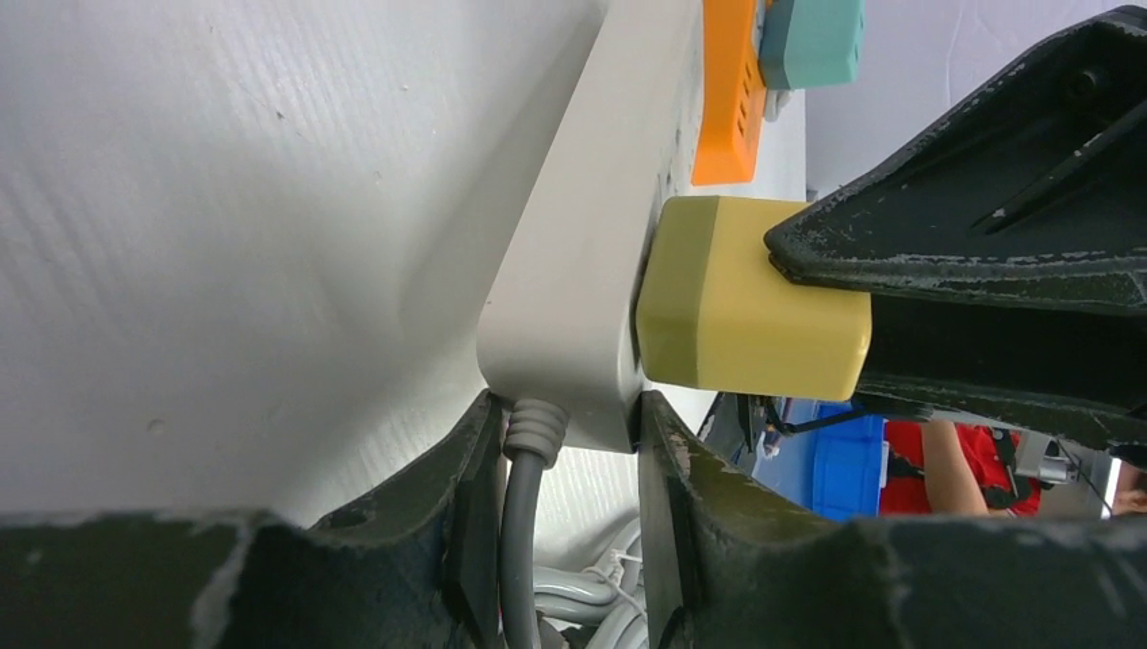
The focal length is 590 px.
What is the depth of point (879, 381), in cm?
12.9
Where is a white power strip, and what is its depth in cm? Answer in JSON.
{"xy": [555, 325], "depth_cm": 11.9}
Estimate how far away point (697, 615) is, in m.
0.073
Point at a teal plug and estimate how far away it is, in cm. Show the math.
Position in the image: (814, 27)
Edges: (760, 45), (859, 45)
Size in pixels = 859 − 760 = 99 px
Physical size ≈ 4.7 cm
Depth = focal length × physical size / size in pixels = 590 × 4.7 / 99 = 28.0 cm
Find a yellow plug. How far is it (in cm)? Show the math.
Position in the image: (743, 331)
Edges: (641, 286), (870, 306)
Size in pixels = √((870 − 641)² + (306 − 286)²) = 230 px
Physical size ≈ 4.5 cm
Depth = focal length × physical size / size in pixels = 590 × 4.5 / 230 = 11.5 cm
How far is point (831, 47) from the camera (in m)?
0.282
